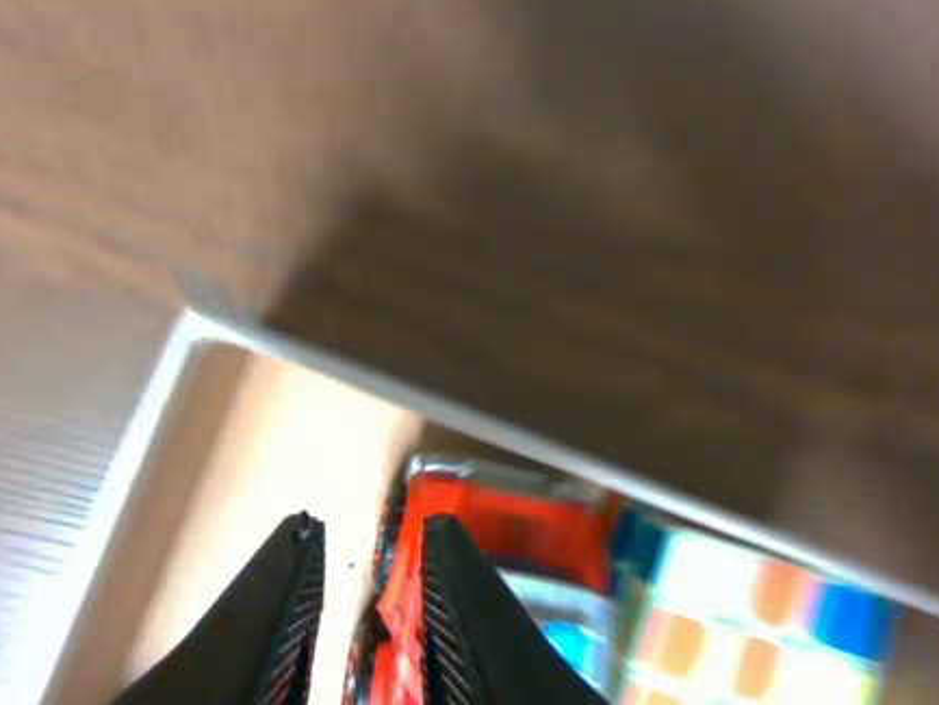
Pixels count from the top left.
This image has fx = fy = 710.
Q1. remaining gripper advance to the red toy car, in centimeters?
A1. 7.8 cm

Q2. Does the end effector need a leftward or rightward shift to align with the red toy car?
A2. right

